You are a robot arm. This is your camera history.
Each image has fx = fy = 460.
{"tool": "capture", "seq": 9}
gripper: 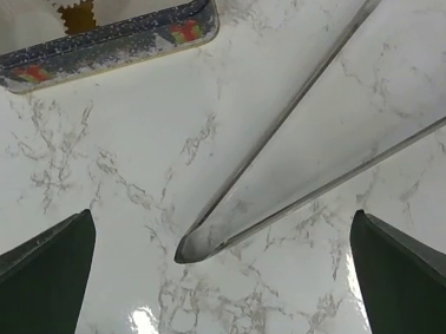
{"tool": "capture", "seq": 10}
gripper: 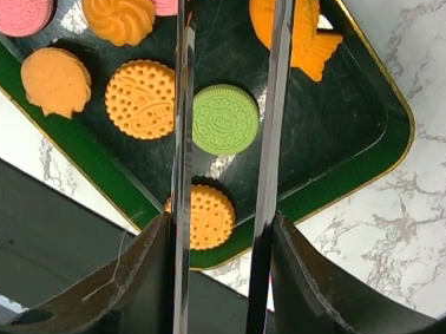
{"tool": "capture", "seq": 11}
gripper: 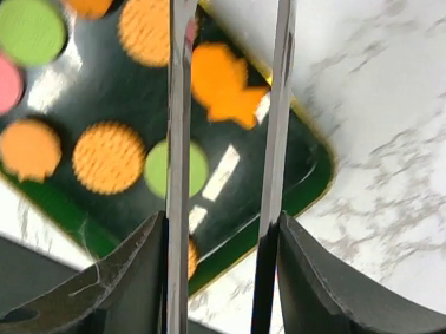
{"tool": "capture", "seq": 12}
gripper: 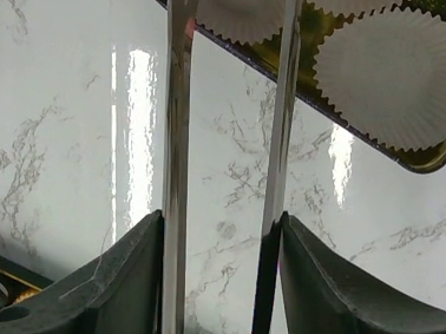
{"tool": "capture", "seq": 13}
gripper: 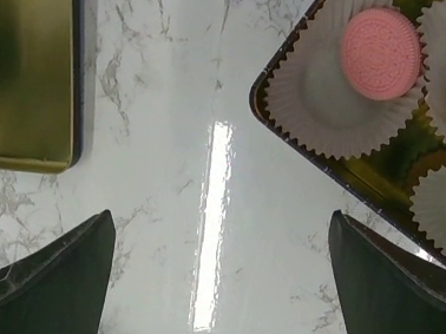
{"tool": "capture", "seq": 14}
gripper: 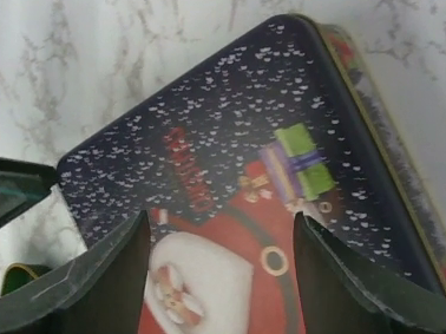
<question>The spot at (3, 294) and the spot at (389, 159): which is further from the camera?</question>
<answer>Of the spot at (3, 294) and the spot at (389, 159), the one sitting further away is the spot at (3, 294).</answer>
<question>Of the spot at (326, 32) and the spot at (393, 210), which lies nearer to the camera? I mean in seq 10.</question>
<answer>For the spot at (326, 32) versus the spot at (393, 210), closer to the camera is the spot at (326, 32).</answer>
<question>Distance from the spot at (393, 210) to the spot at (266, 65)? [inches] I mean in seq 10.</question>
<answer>The straight-line distance between the spot at (266, 65) and the spot at (393, 210) is 5.2 in.</answer>
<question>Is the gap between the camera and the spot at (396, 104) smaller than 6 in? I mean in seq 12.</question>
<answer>No</answer>
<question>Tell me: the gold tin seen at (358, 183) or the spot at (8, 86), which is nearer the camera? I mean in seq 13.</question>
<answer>The nearer to the camera, of the gold tin seen at (358, 183) and the spot at (8, 86), is the gold tin seen at (358, 183).</answer>
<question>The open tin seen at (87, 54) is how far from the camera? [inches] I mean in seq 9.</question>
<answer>The depth of the open tin seen at (87, 54) is 12.1 in.</answer>
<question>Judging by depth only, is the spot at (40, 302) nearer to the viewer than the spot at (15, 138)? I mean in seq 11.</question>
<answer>Yes</answer>
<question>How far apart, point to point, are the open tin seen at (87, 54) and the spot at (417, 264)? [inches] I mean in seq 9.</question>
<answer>Taking depth into account, the open tin seen at (87, 54) and the spot at (417, 264) are 10.4 in apart.</answer>
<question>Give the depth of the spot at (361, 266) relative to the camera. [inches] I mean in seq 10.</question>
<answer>Measured from the camera, the spot at (361, 266) is 13.1 in away.</answer>
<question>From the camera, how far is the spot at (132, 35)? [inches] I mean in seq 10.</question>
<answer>The spot at (132, 35) sits 9.8 in from the camera.</answer>
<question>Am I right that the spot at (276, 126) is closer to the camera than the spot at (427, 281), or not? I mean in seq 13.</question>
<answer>No</answer>
